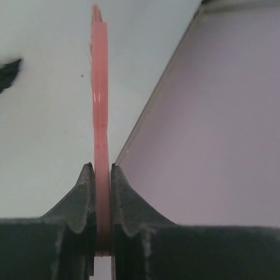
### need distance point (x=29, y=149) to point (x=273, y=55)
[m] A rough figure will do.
0.36 m

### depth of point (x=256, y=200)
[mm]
313 mm

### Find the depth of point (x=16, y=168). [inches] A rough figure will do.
12 in

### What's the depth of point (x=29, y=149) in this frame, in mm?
315 mm

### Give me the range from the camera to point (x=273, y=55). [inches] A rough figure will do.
15 in

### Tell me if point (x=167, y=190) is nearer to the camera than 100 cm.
yes

